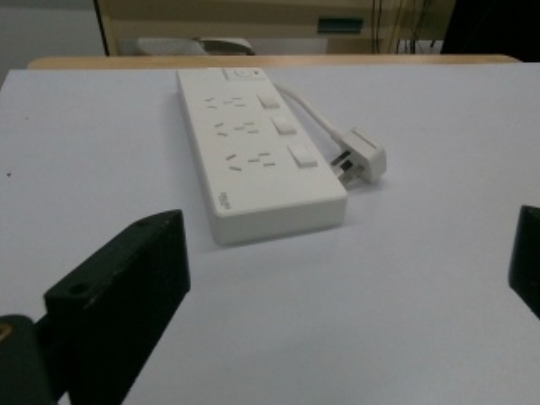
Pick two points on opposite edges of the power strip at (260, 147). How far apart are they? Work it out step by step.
Physical size ≈ 8.7 cm
Opposite edges: (199, 161), (310, 136)
Size in pixels = sqrt((310 - 199)^2 + (161 - 136)^2) = 114 px
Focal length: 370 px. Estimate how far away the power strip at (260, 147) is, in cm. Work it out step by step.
Depth = focal length * physical size / size in pixels = 370 * 8.7 / 114 = 28.2 cm
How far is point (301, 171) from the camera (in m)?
0.25
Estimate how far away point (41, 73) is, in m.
0.36
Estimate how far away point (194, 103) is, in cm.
30.4
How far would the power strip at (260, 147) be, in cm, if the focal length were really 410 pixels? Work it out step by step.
Depth = focal length * physical size / size in pixels = 410 * 8.7 / 114 = 31.3 cm
